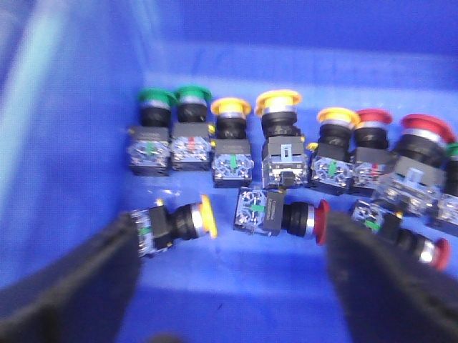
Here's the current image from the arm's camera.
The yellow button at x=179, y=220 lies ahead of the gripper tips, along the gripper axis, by 141 millimetres.
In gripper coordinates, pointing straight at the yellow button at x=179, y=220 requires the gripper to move down.
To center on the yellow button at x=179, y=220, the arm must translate left.
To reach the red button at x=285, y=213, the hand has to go right.
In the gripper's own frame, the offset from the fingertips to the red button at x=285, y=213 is 47 millimetres to the right, 69 millimetres down and 151 millimetres forward.
